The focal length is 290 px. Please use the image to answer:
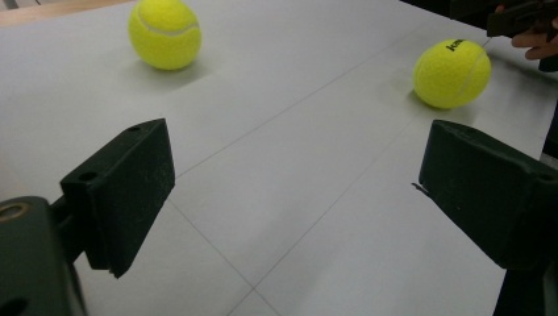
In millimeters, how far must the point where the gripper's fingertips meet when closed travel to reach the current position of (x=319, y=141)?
136

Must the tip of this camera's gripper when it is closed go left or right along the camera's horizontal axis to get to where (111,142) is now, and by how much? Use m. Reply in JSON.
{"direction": "left", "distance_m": 0.052}

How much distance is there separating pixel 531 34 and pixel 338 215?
1.230ft

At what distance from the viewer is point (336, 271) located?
0.539 feet

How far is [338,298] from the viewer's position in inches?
6.06

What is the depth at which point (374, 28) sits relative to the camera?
1.430 feet

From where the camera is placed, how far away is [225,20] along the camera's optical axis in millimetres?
384

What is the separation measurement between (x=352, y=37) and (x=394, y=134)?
0.20 m

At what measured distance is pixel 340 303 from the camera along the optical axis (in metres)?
0.15

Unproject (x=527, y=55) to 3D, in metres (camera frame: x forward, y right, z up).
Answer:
(0.376, 0.329, 0.135)

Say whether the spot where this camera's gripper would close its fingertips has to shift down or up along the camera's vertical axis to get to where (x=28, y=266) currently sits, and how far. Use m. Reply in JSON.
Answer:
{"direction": "down", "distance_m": 0.023}

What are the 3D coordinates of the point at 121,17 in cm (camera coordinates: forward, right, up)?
(34.9, -19.3, 17.3)

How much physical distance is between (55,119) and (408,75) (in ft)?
1.18

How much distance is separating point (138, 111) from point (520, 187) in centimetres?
24.7

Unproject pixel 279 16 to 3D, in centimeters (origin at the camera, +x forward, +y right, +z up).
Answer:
(41.8, 0.1, 20.8)

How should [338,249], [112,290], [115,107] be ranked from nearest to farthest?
[112,290]
[338,249]
[115,107]

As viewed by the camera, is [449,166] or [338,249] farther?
[338,249]

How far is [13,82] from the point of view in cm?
23.9

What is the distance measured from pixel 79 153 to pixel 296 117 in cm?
17.0

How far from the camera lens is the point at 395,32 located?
17.14 inches

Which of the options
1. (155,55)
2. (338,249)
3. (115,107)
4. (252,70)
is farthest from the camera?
(252,70)

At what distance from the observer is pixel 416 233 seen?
0.623 ft

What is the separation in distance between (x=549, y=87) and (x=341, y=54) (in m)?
0.28

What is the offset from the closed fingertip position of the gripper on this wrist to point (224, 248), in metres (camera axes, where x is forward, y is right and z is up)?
(0.056, -0.036, -0.056)

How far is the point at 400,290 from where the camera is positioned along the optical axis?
162mm

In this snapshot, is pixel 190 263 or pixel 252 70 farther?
pixel 252 70

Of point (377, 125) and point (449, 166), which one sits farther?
point (377, 125)
